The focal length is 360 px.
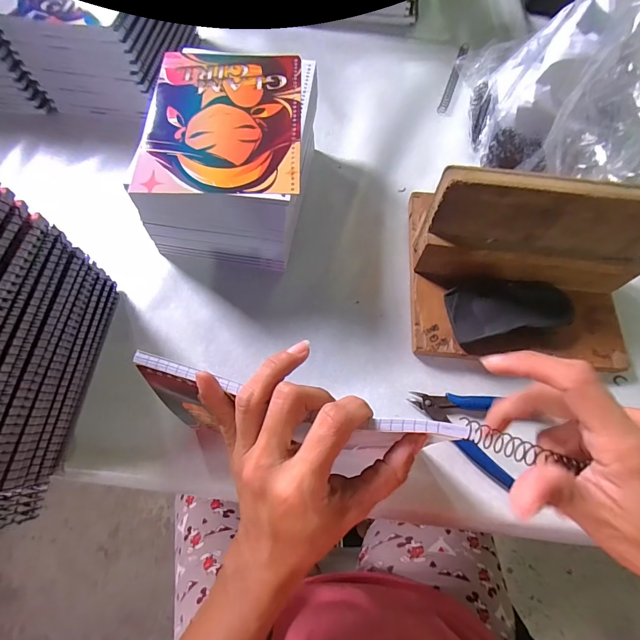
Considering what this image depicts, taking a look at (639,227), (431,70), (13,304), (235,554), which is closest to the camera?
(235,554)

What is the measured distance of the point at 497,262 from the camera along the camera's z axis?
1.148ft

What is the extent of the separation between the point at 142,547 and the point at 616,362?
114.0cm

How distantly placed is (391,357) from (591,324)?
0.20 meters

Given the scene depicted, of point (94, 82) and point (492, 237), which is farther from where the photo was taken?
point (94, 82)

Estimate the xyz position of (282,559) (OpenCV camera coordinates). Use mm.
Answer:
(-20, 130, 195)

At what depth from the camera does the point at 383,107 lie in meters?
0.52

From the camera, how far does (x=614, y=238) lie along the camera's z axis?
0.32 m

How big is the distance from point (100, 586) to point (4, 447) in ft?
3.24

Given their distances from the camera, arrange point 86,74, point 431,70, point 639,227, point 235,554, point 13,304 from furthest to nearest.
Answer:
point 431,70 → point 86,74 → point 639,227 → point 13,304 → point 235,554

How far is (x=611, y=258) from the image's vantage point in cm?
33.8

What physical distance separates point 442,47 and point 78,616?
1.48 meters

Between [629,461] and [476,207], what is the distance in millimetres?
222

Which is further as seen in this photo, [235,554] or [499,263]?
[499,263]

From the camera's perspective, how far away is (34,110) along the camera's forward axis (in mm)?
480

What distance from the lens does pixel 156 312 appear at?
378mm

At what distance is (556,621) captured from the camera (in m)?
0.93

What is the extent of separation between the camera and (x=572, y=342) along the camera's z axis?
1.152ft

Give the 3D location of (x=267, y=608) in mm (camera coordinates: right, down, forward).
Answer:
(-30, 163, 203)

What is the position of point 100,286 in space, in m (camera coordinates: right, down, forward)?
(-0.217, -0.033, 0.356)

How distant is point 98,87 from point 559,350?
2.022ft

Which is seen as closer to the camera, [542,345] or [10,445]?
[10,445]

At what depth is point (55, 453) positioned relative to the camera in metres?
0.31
